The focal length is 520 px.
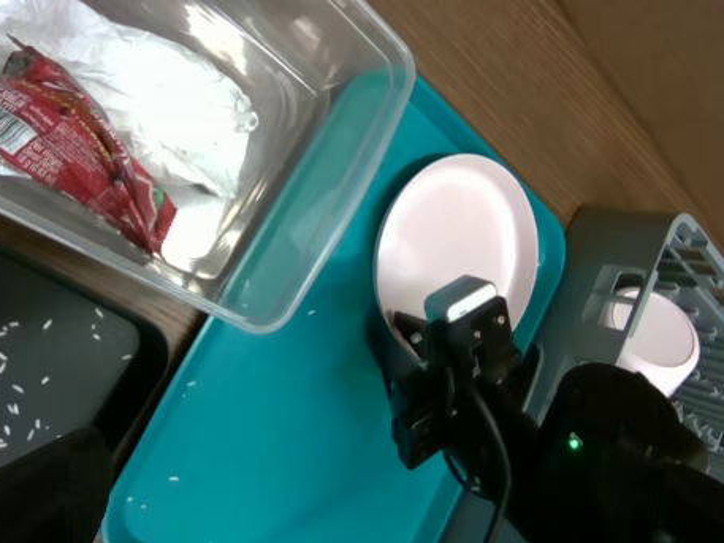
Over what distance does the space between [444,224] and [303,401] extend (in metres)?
0.192

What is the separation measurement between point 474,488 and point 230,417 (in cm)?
17.6

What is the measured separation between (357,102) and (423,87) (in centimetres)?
8.6

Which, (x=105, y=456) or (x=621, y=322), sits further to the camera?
(x=621, y=322)

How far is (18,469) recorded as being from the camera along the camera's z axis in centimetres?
7.3

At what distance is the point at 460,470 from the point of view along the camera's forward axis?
0.367 meters

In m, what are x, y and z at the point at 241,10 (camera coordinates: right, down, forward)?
(-0.079, -0.171, 0.336)

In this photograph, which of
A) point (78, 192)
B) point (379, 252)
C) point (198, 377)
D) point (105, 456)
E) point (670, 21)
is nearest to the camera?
point (105, 456)

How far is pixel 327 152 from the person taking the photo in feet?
1.154

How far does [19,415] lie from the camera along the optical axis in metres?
0.301

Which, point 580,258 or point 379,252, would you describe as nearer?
point 379,252

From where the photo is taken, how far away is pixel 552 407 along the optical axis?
10.64 inches

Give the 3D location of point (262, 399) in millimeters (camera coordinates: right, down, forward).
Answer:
(-74, 96, 383)

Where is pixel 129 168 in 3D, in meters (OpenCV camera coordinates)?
(-0.127, -0.056, 0.281)

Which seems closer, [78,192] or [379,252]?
[78,192]

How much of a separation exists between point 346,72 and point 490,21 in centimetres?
18.9

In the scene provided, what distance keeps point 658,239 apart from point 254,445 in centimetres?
40.2

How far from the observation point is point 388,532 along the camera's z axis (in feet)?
1.523

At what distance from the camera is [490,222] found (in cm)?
47.8

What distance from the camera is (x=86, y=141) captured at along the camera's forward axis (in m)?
0.262

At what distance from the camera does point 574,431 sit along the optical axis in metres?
0.251

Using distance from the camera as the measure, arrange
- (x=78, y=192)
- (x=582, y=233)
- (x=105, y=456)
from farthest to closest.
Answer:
1. (x=582, y=233)
2. (x=78, y=192)
3. (x=105, y=456)

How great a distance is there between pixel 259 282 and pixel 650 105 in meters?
0.495
